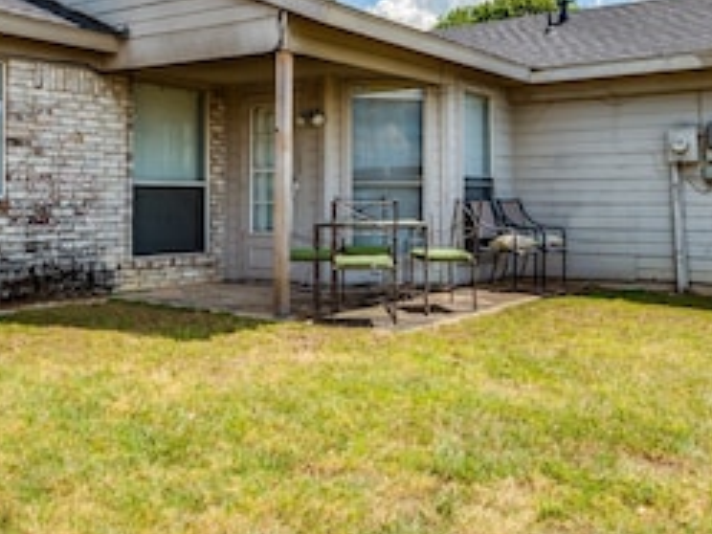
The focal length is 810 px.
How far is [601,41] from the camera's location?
10.0 meters

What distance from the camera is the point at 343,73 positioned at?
8464mm

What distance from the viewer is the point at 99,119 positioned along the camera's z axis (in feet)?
25.6

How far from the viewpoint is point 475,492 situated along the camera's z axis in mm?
3079

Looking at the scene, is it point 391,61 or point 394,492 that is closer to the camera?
point 394,492

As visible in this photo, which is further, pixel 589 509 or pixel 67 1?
pixel 67 1

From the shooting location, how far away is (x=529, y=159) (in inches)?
397

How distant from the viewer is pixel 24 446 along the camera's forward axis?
3.46 meters

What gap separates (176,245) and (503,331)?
4.10m

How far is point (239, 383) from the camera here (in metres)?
4.53

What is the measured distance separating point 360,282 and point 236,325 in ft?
9.72

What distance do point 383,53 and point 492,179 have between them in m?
2.64

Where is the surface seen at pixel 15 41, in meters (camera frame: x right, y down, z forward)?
(-3.05, -2.02, 6.94)

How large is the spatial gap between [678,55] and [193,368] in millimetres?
6372

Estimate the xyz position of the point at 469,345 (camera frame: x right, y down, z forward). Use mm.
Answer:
(762, 510, 5697)

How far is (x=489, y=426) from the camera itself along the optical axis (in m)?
3.86

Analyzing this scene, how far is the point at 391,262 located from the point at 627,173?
4.10 meters

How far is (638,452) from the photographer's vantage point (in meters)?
3.51

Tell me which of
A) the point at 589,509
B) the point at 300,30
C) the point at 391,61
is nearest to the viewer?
the point at 589,509

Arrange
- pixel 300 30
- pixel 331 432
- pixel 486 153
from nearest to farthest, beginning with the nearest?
pixel 331 432 < pixel 300 30 < pixel 486 153

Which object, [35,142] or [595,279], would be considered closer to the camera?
[35,142]

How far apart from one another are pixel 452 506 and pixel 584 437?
3.28 feet

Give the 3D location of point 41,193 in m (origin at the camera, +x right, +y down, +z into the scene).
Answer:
(-2.89, -0.69, 7.30)
